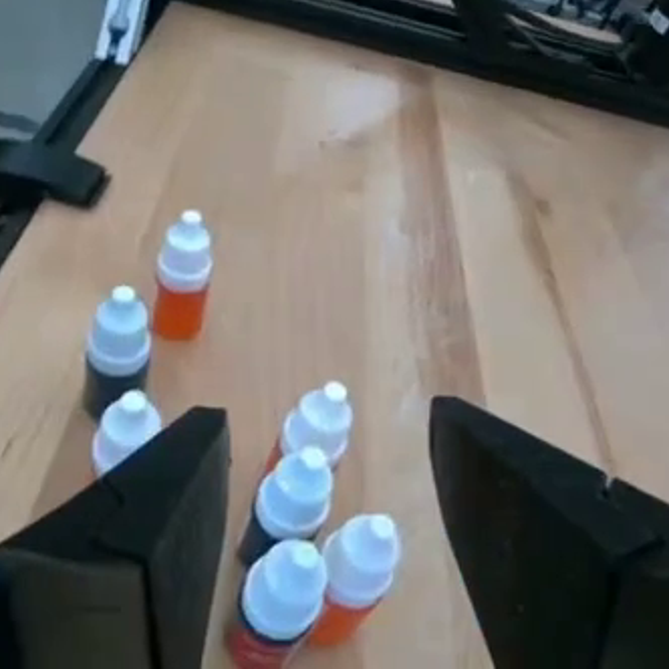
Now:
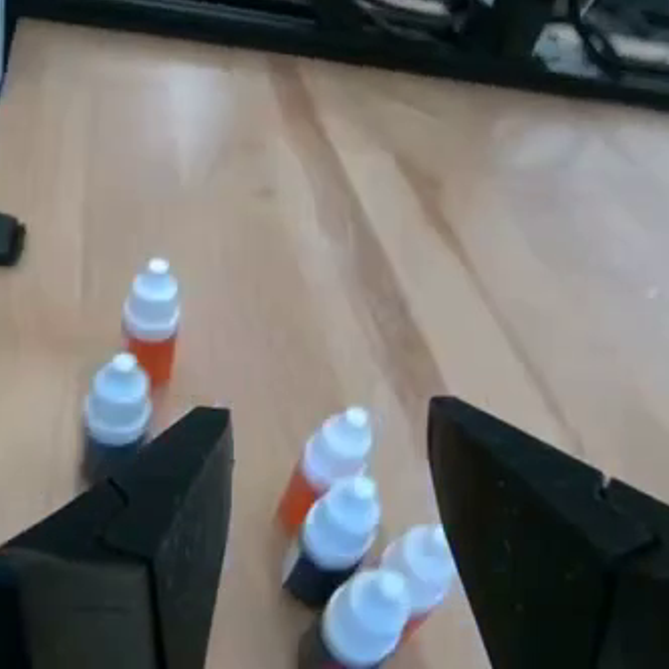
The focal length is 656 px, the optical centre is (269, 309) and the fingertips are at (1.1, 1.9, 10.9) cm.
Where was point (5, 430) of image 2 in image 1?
[31, 344]
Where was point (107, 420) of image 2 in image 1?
[102, 343]
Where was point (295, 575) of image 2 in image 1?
[245, 537]
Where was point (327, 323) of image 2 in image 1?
[375, 316]
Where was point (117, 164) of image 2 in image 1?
[217, 137]
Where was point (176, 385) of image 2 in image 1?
[203, 339]
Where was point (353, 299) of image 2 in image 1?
[412, 300]
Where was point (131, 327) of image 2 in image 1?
[161, 274]
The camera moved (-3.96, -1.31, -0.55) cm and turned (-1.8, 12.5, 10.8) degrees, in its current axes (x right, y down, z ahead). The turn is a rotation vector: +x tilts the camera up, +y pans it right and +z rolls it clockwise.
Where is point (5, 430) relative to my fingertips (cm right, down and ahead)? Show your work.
In image 1: (31, 344)
Lens distortion: small
With the camera's turn undone = (31, 344) rotated by (1.8, -12.5, -10.8) degrees = (-136, 389)
Shift in x = -136 - 5 = -141 px
Pixels from centre = -136 - 269 = -405 px
Depth = (focal length × move right - pixels from centre × move ahead) / shift = (656 × (-3.96) - (-405) × (-0.55)) / (-141) = (-2597.76 - 222.75) / (-141) = -2820.51 / (-141) = 20.0 cm
Right of the camera = (x - centre x) × depth / focal length = (5 - 269) × 20.0 / 656 = -8.0 cm
Down from the camera = (y - centre y) × depth / focal length = (430 - 309) × 20.0 / 656 = 3.7 cm
From the fingertips = (right, down, depth) - fingertips = (-8.0, 3.7, 20.0) - (1.1, 1.9, 10.9) = (-9.1, 1.8, 9.1) cm
Is that point where the fingertips would close? no
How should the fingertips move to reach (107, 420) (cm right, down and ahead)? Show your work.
In image 1: (102, 343)
Lens distortion: small
With the camera's turn undone = (102, 343) rotated by (1.8, -12.5, -10.8) degrees = (-52, 372)
Shift in x = -52 - 107 = -159 px
Pixels from centre = -52 - 269 = -321 px
Depth = (focal length × move right - pixels from centre × move ahead) / shift = (656 × (-3.96) - (-321) × (-0.55)) / (-159) = (-2597.76 - 176.55) / (-159) = -2774.31 / (-159) = 17.4 cm
Right of the camera = (x - centre x) × depth / focal length = (107 - 269) × 17.4 / 656 = -4.3 cm
Down from the camera = (y - centre y) × depth / focal length = (420 - 309) × 17.4 / 656 = 2.9 cm
From the fingertips = (right, down, depth) - fingertips = (-4.3, 2.9, 17.4) - (1.1, 1.9, 10.9) = (-5.4, 1.0, 6.5) cm
Is that point where the fingertips would close? no
